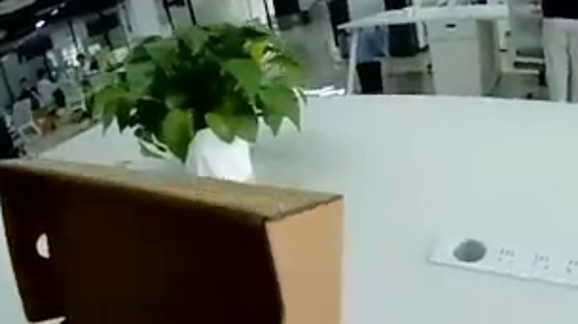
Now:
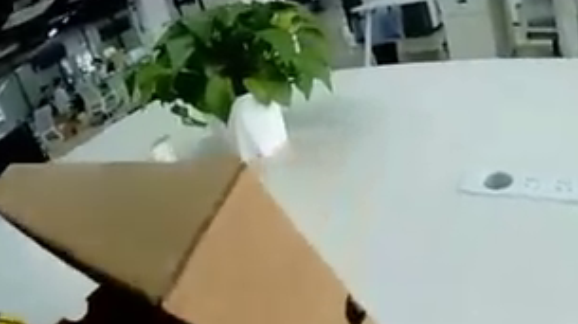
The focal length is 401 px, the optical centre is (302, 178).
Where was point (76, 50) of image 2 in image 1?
[63, 43]
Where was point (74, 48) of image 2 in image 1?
[61, 41]
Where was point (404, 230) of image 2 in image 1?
[362, 302]
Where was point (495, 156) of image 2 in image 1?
[470, 217]
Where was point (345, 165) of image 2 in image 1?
hidden
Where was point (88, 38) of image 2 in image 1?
[74, 32]
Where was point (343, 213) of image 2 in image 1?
hidden
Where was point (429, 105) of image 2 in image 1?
[405, 147]
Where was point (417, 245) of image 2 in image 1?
[374, 322]
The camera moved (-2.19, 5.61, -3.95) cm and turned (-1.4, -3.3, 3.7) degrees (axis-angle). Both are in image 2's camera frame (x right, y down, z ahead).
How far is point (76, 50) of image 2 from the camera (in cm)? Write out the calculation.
In image 1: (63, 43)
Lens distortion: too large to triangulate
Depth by eye ≈ 553.2 cm
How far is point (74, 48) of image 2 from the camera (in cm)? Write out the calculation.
In image 1: (61, 41)
Lens distortion: too large to triangulate
Depth by eye ≈ 551.2 cm
